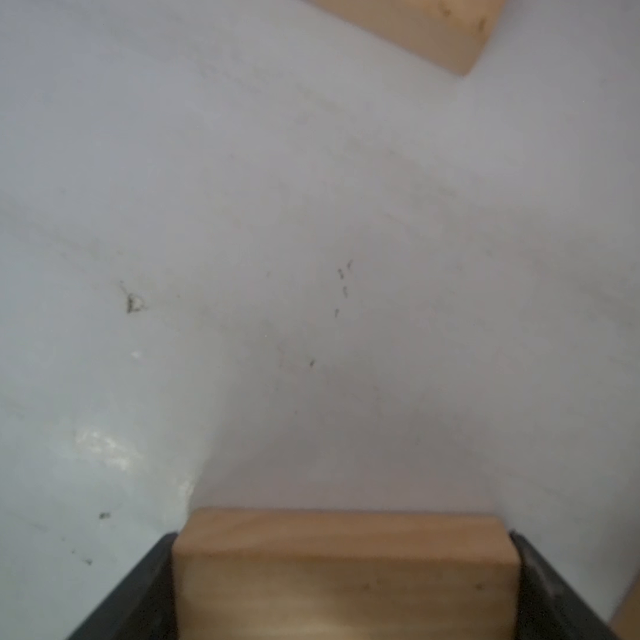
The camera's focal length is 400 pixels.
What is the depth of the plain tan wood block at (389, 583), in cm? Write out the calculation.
Real size ≈ 7.2 cm
Edge pixels: (174, 578), (517, 587)
Size in pixels = √((517 − 174)² + (587 − 578)²) = 343 px
Depth = focal length × real size / size in pixels = 400 × 7.2 / 343 = 8.4 cm
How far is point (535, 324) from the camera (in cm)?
8.8
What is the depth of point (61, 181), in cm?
8.6
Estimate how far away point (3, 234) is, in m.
0.088
